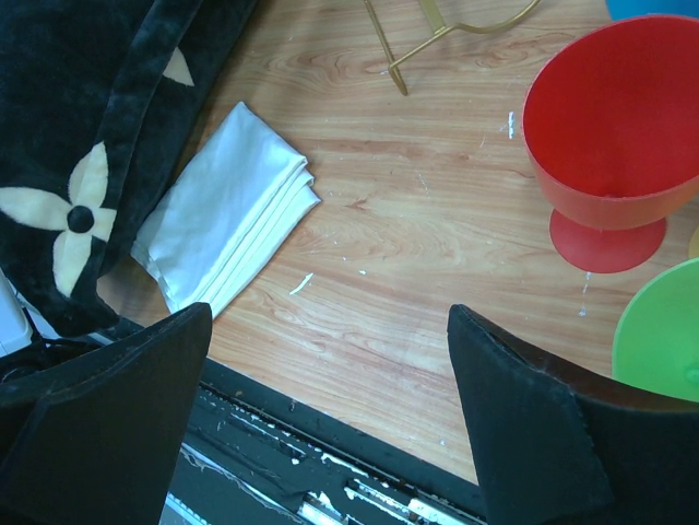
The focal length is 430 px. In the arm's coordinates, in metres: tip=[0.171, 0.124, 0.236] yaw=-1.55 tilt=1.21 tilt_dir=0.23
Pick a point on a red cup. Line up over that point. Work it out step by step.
Red cup: pixel (612, 121)
Spot straight below the gripper: (476, 353)
Error right in the picture ≈ 0.107 m
Error up in the picture ≈ 0.114 m
Picture right, in the arm's axes = (cos(yaw), sin(yaw)) = (cos(-1.55), sin(-1.55)) = (0.021, -1.000)
Picture up, in the arm's axes = (-sin(yaw), cos(yaw)) = (1.000, 0.021)
Move = error right × picture right + error up × picture up = 0.107 × (0.021, -1.000) + 0.114 × (1.000, 0.021) = (0.116, -0.105) m
New position = tip + move = (0.171, 0.124) + (0.116, -0.105) = (0.287, 0.019) m
Distance to move = √(0.116² + (-0.105)²) = 0.156 m
Lined up already (within 0.02 m)? 0.156 ≥ 0.02, so no
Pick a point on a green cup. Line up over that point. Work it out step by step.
Green cup: pixel (661, 334)
Spot straight below the gripper: (476, 353)
Error right in the picture ≈ 0.110 m
Error up in the picture ≈ -0.002 m
Picture right, in the arm's axes = (cos(yaw), sin(yaw)) = (cos(-1.55), sin(-1.55)) = (0.021, -1.000)
Picture up, in the arm's axes = (-sin(yaw), cos(yaw)) = (1.000, 0.021)
Move = error right × picture right + error up × picture up = 0.110 × (0.021, -1.000) + (-0.002) × (1.000, 0.021) = (0.000, -0.110) m
New position = tip + move = (0.171, 0.124) + (0.000, -0.110) = (0.171, 0.014) m
Distance to move = √(0.000² + (-0.110)²) = 0.110 m
Lined up already (within 0.02 m)? 0.110 ≥ 0.02, so no
